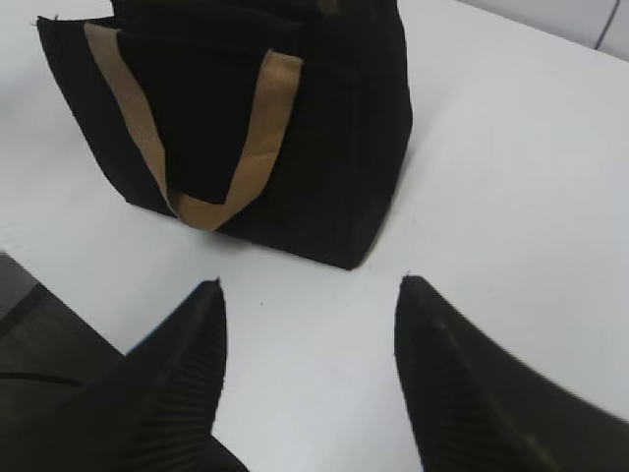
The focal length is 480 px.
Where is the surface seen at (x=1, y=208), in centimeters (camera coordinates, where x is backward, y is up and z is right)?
(-49.1, 0.9, -31.8)

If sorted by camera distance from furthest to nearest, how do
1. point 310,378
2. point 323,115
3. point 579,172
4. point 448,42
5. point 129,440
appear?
point 448,42
point 579,172
point 310,378
point 323,115
point 129,440

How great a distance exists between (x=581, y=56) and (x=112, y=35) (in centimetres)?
51.3

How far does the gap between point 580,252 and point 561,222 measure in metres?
0.032

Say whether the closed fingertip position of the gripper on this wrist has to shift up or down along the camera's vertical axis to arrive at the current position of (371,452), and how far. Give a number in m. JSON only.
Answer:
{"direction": "down", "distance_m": 0.141}

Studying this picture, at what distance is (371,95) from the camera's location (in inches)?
12.03

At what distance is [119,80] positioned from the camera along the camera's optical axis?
1.137ft

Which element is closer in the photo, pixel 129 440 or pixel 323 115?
pixel 129 440

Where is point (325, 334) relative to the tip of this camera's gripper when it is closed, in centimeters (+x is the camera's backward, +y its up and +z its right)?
(-27.5, -7.0, 0.9)

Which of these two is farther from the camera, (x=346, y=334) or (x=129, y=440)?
(x=346, y=334)

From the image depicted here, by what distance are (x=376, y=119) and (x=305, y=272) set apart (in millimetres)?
164

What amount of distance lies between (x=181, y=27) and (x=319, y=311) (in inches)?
9.47

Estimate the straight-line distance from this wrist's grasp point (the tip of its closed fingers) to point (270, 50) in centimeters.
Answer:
19.8

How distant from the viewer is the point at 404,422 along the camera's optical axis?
0.355m

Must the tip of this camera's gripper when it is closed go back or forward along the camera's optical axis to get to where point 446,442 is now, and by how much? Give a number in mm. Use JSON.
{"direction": "back", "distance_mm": 36}

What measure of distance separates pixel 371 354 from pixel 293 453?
93 millimetres

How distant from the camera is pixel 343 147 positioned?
1.039ft

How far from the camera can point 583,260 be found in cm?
42.0

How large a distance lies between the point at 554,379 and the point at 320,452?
0.601 ft

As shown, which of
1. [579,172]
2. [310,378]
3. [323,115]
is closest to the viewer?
[323,115]

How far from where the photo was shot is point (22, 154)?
53.2cm

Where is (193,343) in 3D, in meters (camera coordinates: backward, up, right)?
(-0.091, -0.024, -0.023)

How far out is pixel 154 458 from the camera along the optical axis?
0.226ft

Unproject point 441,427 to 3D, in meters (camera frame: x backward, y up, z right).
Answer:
(-0.089, -0.038, 0.023)

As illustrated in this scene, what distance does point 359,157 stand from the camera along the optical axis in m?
0.332

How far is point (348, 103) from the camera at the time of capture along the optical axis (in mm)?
292
